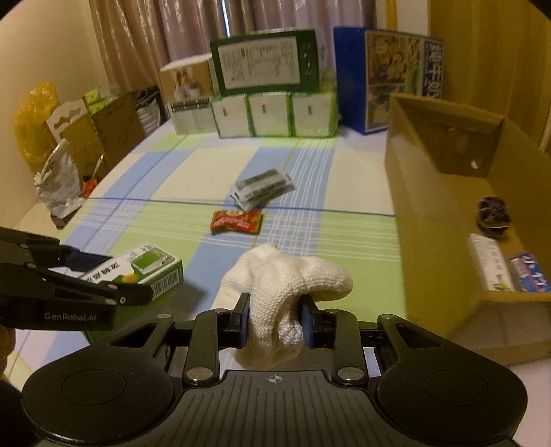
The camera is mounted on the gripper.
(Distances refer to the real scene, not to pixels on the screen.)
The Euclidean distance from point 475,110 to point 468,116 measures 0.6 in.
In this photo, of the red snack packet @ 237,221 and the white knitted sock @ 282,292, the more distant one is the red snack packet.
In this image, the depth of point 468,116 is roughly 10.9 in.
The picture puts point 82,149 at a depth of 37.3 in.
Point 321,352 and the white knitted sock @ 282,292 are 4.6 in apart.
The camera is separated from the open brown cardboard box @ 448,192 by 5.5 in.
